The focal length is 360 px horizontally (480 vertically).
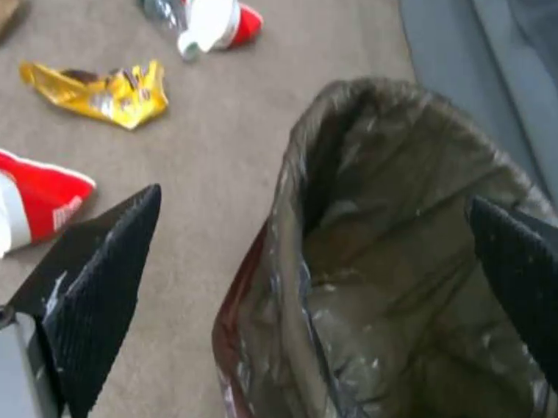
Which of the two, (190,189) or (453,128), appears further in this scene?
(190,189)

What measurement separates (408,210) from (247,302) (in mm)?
181

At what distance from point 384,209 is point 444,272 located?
0.237 ft

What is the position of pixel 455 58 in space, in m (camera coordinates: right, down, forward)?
(0.330, -0.212, 0.672)

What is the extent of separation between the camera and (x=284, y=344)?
0.176 m

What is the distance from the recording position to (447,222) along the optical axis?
33.1cm

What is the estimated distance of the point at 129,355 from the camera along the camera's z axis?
0.376 m

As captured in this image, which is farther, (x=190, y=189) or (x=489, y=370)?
(x=190, y=189)

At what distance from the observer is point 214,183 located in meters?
0.504

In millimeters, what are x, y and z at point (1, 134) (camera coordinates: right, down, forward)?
(-339, -69, 424)

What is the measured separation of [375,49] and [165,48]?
1.538 feet

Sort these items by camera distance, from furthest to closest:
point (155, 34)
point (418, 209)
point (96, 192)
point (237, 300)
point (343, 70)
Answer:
point (343, 70), point (155, 34), point (96, 192), point (418, 209), point (237, 300)

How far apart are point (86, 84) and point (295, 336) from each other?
417mm

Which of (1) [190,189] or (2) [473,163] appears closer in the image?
(2) [473,163]

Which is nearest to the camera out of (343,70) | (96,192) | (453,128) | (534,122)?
(453,128)

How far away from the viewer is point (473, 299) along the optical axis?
1.087 ft

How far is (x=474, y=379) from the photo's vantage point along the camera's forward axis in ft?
1.102

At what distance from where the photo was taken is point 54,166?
1.354ft

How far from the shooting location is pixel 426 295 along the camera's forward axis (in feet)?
1.213

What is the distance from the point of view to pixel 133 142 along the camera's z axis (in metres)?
0.483

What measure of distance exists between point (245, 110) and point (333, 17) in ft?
1.136

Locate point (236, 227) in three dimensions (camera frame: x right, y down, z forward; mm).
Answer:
(-57, 18, 487)

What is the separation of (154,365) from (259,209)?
0.209 metres
